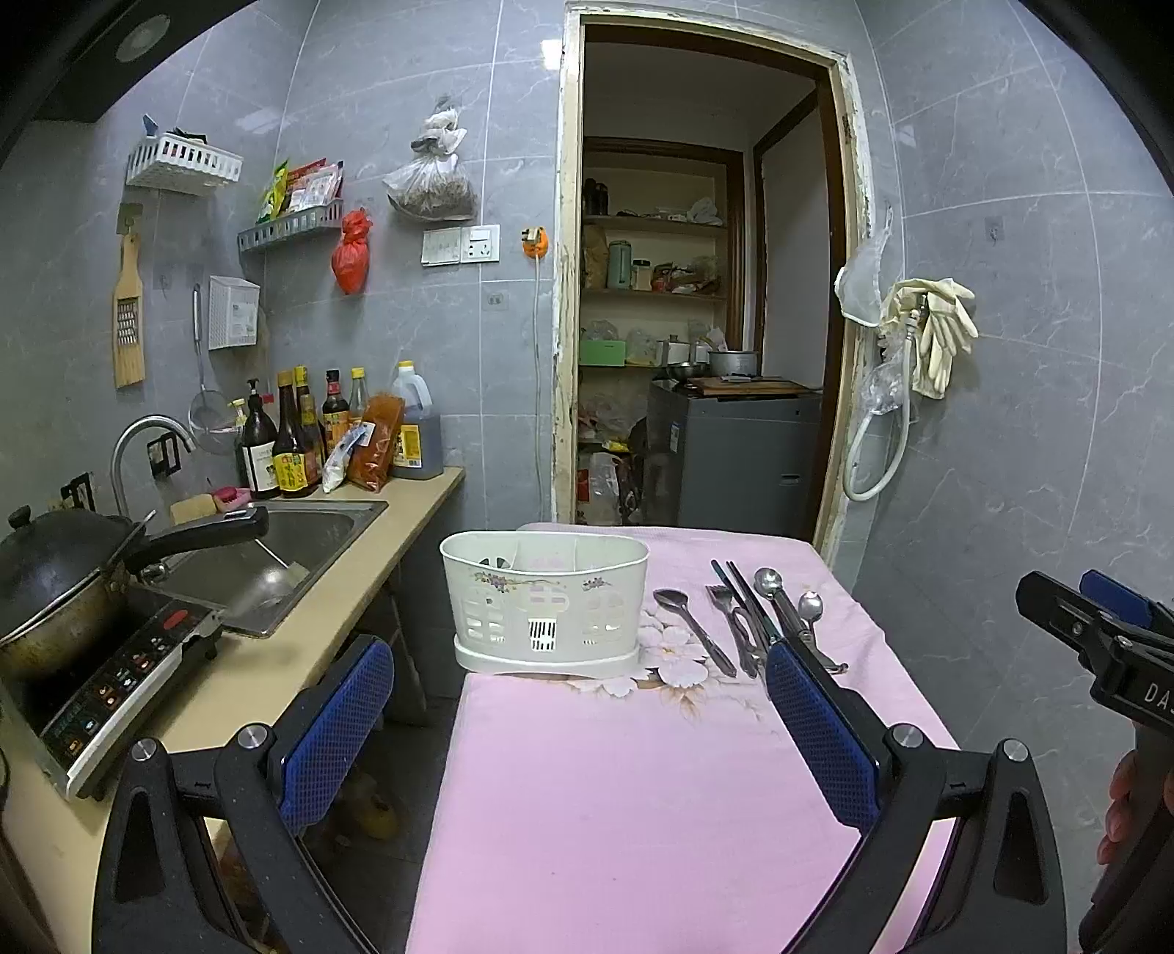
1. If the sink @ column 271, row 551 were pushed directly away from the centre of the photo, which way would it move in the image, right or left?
left
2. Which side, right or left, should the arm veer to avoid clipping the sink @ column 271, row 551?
right
